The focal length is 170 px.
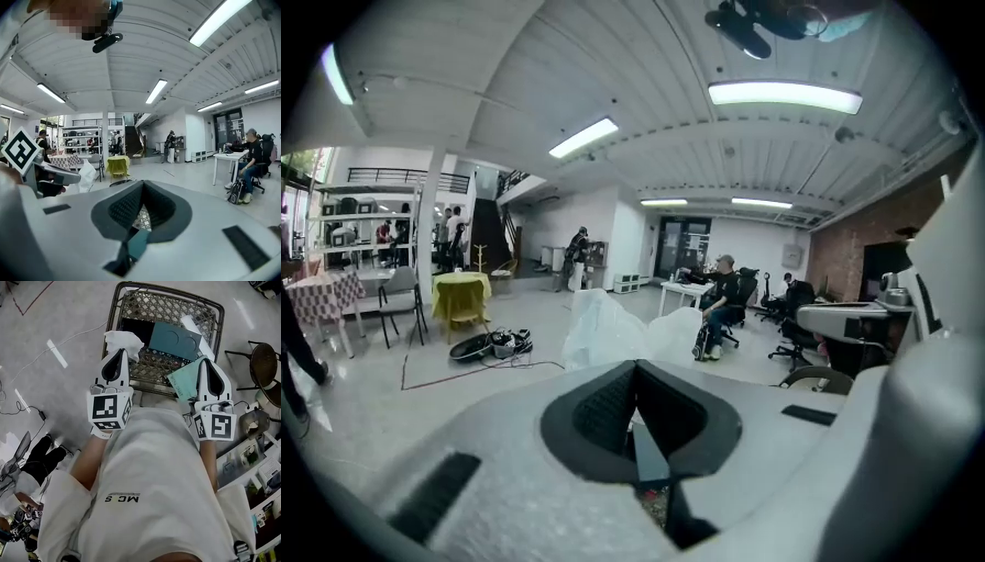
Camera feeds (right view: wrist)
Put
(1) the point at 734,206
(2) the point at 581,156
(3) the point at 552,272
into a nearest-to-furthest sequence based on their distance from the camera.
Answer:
(2) the point at 581,156
(1) the point at 734,206
(3) the point at 552,272

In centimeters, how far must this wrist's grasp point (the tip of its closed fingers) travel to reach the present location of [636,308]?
337.5

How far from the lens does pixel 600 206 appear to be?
4.182m

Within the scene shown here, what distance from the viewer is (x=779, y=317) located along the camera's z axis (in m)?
3.325

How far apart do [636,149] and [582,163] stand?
128.0 cm

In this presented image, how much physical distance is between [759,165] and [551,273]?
522.5 centimetres

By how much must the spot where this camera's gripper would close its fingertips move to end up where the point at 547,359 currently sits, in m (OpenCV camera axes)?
(-0.866, 0.750, 1.361)

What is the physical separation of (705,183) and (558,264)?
447.4 cm

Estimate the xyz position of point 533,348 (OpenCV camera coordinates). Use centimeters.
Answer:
(-109.0, 75.3, 158.5)

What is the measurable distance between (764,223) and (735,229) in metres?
0.880

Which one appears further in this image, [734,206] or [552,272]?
[552,272]

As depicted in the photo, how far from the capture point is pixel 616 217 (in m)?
4.020

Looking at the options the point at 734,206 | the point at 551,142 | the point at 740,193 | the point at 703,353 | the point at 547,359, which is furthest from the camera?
the point at 734,206

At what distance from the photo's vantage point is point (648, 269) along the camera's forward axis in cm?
588.5

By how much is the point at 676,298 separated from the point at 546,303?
124.59 inches

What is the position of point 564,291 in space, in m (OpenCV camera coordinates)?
(-1.668, 0.282, 3.917)

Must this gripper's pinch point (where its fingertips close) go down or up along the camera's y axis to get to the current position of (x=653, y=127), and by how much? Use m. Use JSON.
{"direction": "up", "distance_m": 2.161}

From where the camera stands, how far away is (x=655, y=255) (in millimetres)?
5716

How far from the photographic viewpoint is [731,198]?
3.134 meters

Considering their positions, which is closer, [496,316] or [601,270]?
[496,316]

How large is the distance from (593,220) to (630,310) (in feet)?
8.937

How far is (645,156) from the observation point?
255.3 centimetres

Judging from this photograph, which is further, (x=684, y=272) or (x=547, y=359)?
(x=684, y=272)

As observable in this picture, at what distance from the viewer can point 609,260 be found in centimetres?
419.1

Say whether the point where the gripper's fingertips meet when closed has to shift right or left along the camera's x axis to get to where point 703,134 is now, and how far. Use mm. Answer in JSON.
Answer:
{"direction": "right", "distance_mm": 859}

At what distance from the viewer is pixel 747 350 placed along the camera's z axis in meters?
2.081

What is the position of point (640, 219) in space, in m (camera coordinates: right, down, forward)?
(0.215, -1.867, 4.874)
